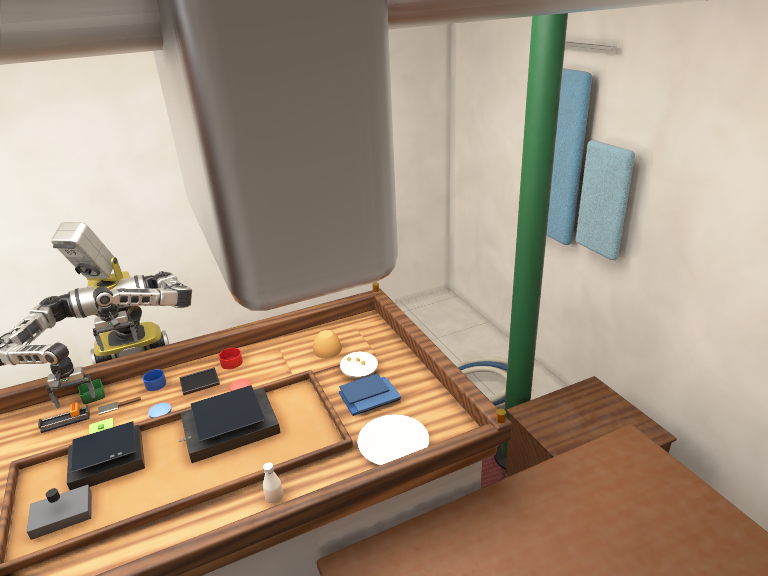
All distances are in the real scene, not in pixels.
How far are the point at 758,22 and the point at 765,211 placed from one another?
2.204ft

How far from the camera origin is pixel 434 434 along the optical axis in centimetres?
188.9

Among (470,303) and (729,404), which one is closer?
(729,404)

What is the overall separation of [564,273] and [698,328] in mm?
876

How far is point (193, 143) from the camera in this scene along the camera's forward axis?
6.62 inches

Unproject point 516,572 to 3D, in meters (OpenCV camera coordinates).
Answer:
(0.393, 0.844, 1.652)

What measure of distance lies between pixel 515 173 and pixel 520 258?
1257mm

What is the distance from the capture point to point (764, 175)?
2.070m

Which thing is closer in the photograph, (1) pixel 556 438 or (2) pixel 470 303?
(1) pixel 556 438

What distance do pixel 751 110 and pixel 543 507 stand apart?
1.625 metres

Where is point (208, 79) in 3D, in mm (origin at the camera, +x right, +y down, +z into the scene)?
(-45, -54, 144)

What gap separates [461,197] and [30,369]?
3093 mm

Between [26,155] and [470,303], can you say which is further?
[470,303]

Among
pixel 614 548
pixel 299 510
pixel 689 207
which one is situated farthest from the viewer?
pixel 689 207

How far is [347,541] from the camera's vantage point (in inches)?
72.13

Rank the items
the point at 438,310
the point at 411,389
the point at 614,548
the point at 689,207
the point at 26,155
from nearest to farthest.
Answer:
the point at 614,548, the point at 411,389, the point at 689,207, the point at 26,155, the point at 438,310

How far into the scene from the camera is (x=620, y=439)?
6.876 feet

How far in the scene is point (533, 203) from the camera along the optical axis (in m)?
2.220

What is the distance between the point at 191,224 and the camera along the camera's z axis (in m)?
3.533

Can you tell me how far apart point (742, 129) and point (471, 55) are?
6.199ft

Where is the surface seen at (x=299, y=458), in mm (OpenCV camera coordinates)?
(-269, 543, 1772)

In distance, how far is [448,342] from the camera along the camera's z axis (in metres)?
3.965

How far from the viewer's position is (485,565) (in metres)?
1.676
